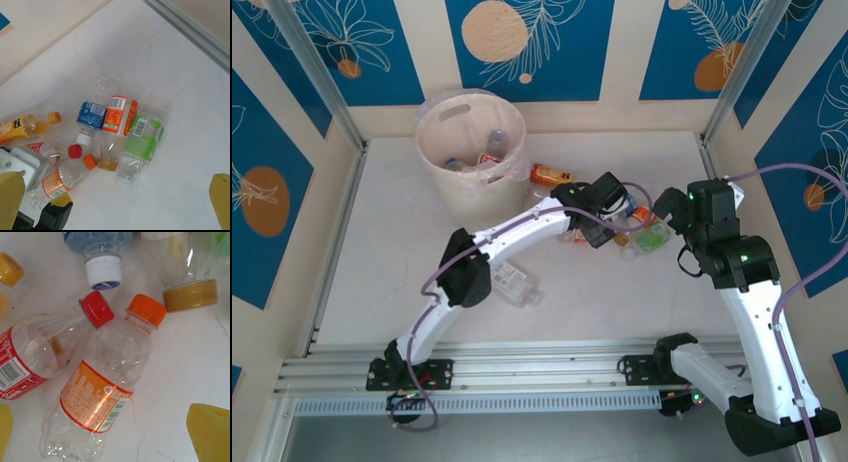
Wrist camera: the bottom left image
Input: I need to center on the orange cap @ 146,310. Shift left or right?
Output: right
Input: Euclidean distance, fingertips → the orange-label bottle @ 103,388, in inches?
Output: 2.1 in
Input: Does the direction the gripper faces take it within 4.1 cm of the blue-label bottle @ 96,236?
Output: no
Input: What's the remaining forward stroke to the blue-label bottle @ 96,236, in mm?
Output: 108 mm
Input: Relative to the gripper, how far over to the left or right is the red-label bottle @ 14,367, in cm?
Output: left: 6.9 cm
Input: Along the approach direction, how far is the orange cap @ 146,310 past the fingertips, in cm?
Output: 8.2 cm
